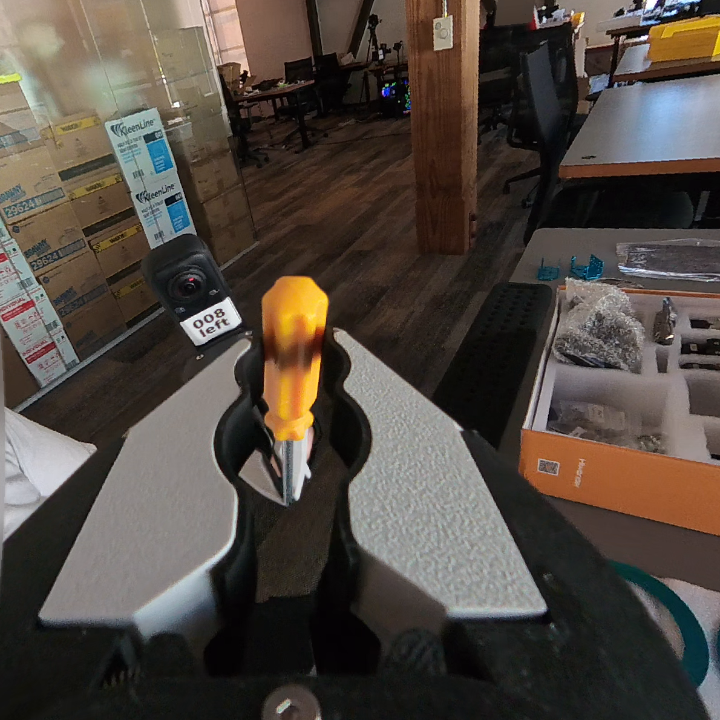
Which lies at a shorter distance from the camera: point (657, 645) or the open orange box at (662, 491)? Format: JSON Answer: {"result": "point (657, 645)"}
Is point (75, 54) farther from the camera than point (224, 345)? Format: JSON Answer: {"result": true}
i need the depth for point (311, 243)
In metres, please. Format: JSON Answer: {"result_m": 3.51}
